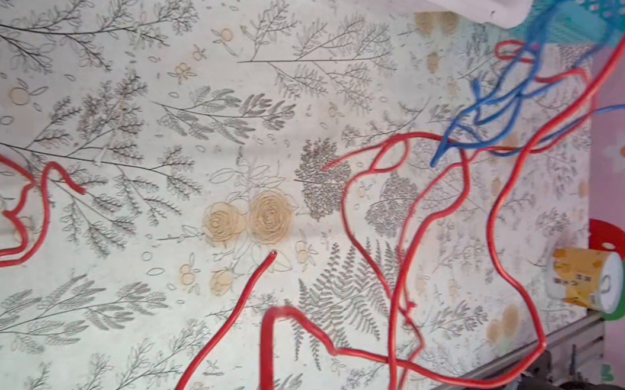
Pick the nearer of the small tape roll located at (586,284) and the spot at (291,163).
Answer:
spot at (291,163)
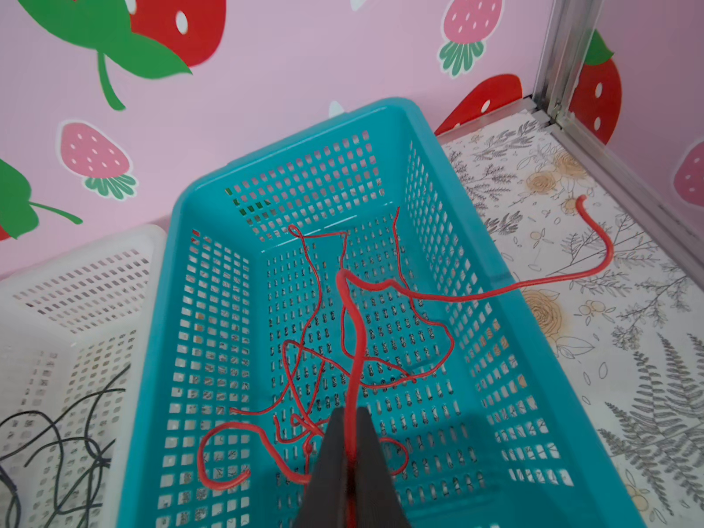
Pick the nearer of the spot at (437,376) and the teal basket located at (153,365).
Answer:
teal basket located at (153,365)
